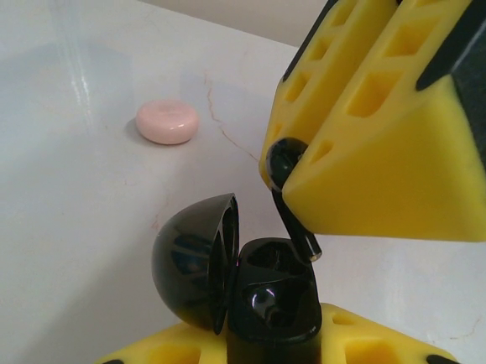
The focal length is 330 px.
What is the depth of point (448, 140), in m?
0.051
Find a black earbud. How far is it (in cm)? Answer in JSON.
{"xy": [298, 226], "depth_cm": 7.8}
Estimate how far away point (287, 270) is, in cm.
8.9
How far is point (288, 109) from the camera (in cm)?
9.3
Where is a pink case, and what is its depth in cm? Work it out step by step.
Position in the image: (168, 122)
Edges: (136, 124), (199, 120)
Size in the image = √((199 − 136)² + (124 − 120)²) = 63 px
Physical size ≈ 4.9 cm
Depth = focal length × physical size / size in the image = 330 × 4.9 / 63 = 25.7 cm
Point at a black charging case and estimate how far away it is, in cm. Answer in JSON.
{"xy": [273, 302], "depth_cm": 7.6}
